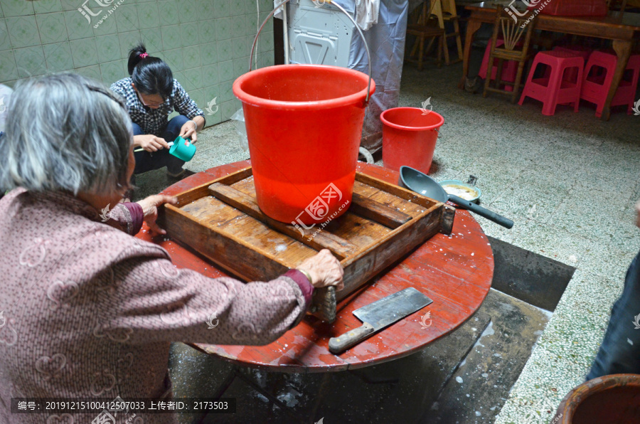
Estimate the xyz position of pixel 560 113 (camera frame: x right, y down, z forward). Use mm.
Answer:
(2983, -1224, 5438)

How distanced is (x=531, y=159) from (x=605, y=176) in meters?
0.63

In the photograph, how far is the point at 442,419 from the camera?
1.97m

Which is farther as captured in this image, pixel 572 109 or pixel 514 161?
pixel 572 109

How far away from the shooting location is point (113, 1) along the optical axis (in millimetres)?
3701

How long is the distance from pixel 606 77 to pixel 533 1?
53.7 inches

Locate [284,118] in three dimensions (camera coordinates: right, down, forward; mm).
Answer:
(-113, -294, 1375)

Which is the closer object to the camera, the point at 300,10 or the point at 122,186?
the point at 122,186

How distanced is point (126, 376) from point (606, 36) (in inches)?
229

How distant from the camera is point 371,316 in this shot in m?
1.33

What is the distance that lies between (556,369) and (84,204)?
6.75ft

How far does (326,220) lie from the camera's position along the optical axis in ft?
5.47

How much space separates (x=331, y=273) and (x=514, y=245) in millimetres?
2119

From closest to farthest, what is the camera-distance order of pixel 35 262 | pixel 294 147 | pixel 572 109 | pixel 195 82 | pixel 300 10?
pixel 35 262
pixel 294 147
pixel 300 10
pixel 195 82
pixel 572 109

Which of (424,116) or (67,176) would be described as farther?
(424,116)

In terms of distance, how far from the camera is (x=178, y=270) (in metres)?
1.03

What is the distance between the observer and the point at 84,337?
97cm

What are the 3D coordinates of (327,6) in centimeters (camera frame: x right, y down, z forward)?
(6, -167, 356)

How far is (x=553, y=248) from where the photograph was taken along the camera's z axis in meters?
2.90

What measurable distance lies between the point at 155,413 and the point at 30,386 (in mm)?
312

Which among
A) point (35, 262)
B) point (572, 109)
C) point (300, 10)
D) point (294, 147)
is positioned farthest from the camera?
point (572, 109)

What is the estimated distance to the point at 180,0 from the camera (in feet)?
13.7

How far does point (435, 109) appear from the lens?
552cm
